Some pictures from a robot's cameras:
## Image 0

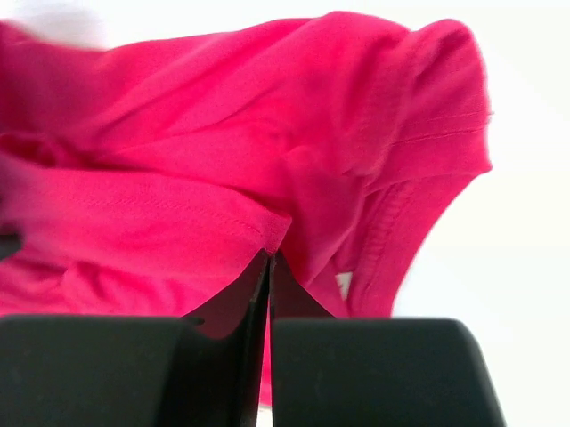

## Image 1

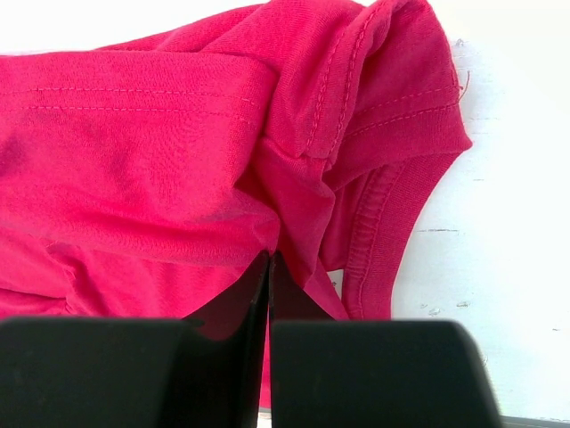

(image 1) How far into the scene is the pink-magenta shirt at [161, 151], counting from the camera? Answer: Maybe 0.132 metres.
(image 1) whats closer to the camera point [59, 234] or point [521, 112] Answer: Point [521, 112], by the look of it.
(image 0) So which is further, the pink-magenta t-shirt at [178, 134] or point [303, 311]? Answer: The pink-magenta t-shirt at [178, 134] sits farther back.
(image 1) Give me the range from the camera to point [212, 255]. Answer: I'd say 0.150 metres.
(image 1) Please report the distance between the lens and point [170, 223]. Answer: Estimated at 0.147 metres.
